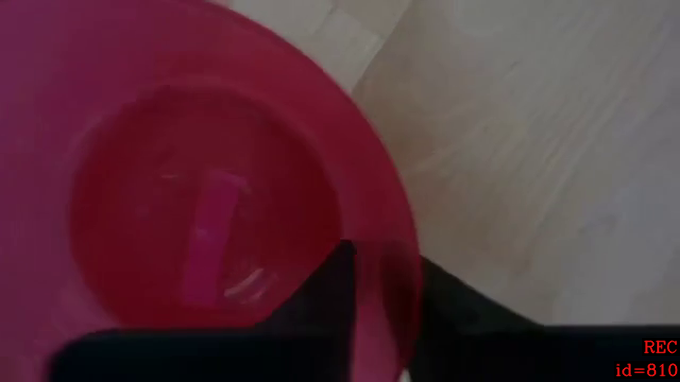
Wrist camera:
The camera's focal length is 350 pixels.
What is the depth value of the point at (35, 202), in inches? 4.5
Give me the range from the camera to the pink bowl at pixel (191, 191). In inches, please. 4.6
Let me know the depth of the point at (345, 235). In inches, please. 4.7
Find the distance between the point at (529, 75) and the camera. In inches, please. 4.5
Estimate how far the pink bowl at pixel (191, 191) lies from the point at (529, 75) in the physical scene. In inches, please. 4.7
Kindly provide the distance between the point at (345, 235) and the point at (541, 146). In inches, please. 3.0
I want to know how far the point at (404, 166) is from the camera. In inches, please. 4.7
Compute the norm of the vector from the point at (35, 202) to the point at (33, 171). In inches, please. 0.4
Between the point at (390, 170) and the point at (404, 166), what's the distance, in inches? 0.2
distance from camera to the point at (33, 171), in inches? 4.4
